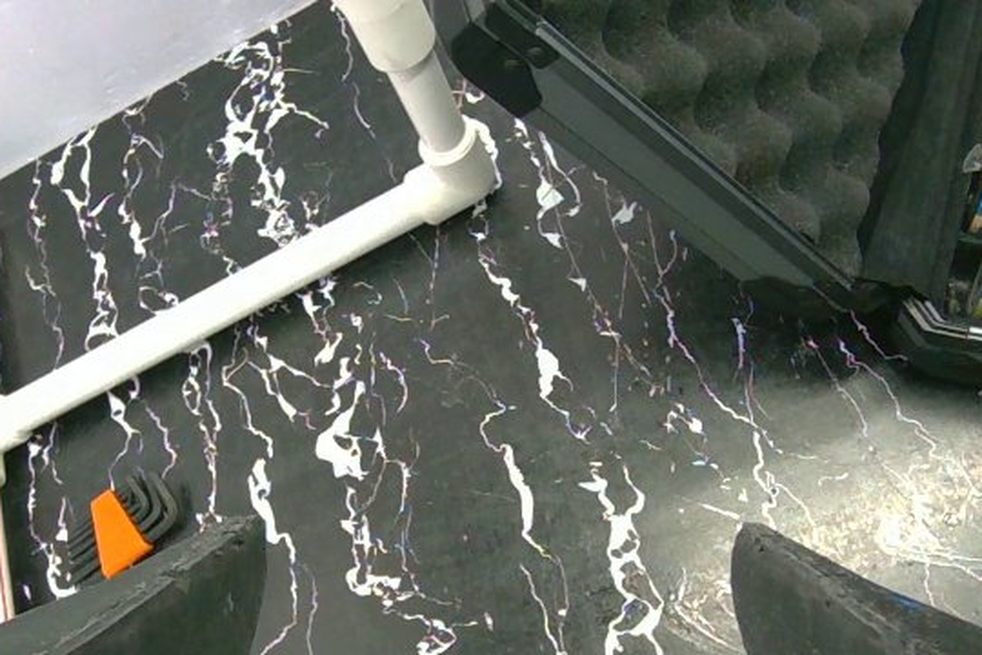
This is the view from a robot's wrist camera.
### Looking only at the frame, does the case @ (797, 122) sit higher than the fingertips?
Yes.

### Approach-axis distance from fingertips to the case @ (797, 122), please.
Around 22.3 cm to go.

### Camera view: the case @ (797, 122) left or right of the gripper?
Confirmed: right.

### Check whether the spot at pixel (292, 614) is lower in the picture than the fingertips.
Yes.

